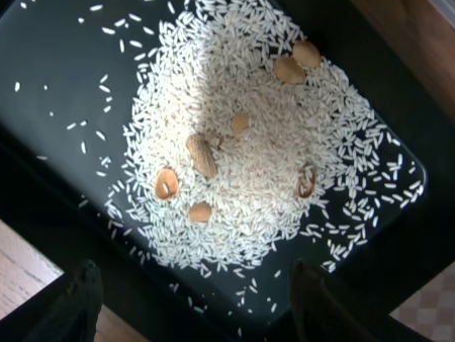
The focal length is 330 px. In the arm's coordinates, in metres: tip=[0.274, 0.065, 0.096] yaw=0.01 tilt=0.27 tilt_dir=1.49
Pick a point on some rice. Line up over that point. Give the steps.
Rice: pixel (241, 170)
Where the gripper would land: (186, 184)
Offset right in the picture ≈ 0.032 m
Offset up in the picture ≈ 0.010 m
Picture right, in the arm's axes = (cos(yaw), sin(yaw)) = (cos(0.01), sin(0.01)) = (1.000, 0.010)
Picture up, in the arm's axes = (-sin(yaw), cos(yaw)) = (-0.010, 1.000)
Move = offset right * picture right + offset up * picture up = 0.032 * (1.000, 0.010) + 0.010 * (-0.010, 1.000) = (0.032, 0.010) m
New position = tip + move = (0.274, 0.065) + (0.032, 0.010) = (0.306, 0.075) m
Length of the move = sqrt(0.032^2 + 0.010^2) = 0.034 m
Lined up already (within 0.02 m)? 0.034 >= 0.02, so no
